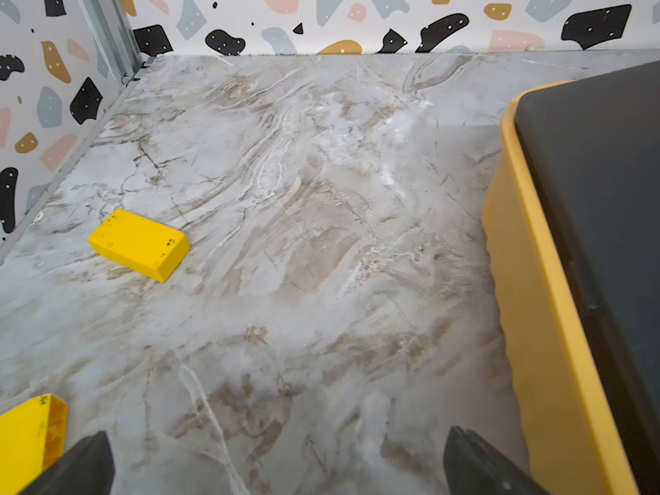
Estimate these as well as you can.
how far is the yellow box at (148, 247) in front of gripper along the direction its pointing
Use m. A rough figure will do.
approx. 0.14 meters
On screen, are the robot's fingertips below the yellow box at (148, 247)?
yes
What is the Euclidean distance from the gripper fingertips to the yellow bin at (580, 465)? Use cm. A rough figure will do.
approx. 9 centimeters
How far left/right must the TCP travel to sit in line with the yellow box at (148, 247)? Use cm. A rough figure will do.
left by 8 centimeters
